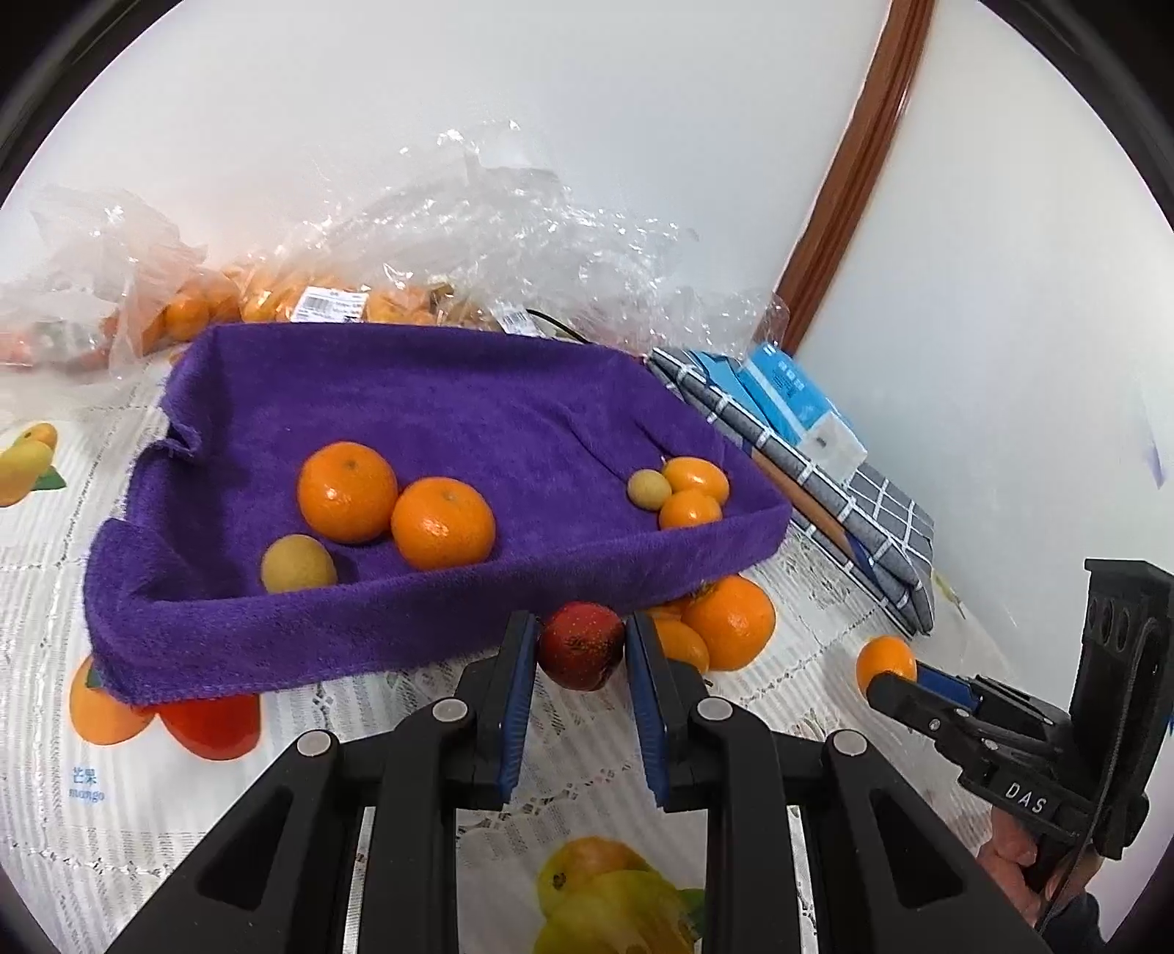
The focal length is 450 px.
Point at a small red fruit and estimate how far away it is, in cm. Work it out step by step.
Location: (581, 644)
Opposite edges: (575, 691), (585, 602)
Size in pixels = sqrt((585 - 575)^2 + (691 - 602)^2) = 90 px
Physical size ≈ 2.4 cm
Depth = focal length * physical size / size in pixels = 450 * 2.4 / 90 = 12.0 cm
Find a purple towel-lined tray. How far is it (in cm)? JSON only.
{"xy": [454, 411], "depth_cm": 26.8}
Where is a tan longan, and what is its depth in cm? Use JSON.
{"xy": [299, 563], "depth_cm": 12.5}
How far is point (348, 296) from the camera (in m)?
0.287
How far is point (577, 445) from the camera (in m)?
0.287
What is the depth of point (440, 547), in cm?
15.6
